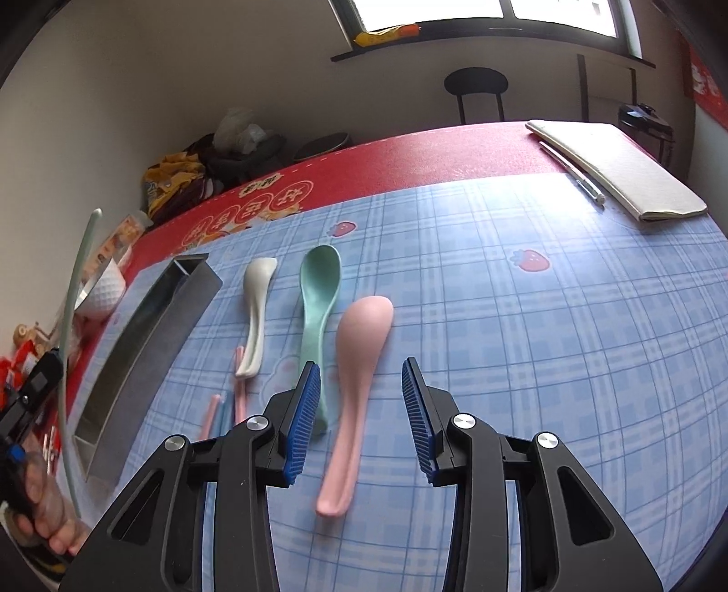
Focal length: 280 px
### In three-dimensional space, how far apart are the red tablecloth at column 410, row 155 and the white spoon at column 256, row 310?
0.291 metres

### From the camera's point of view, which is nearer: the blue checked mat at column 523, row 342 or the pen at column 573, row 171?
The blue checked mat

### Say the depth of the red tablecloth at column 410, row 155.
0.350 metres

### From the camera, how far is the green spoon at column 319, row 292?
0.214 metres

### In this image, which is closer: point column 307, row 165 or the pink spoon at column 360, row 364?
The pink spoon at column 360, row 364

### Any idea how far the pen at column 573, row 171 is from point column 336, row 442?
0.340 metres

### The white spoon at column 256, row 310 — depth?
0.232 metres

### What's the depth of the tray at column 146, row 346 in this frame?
0.207 metres

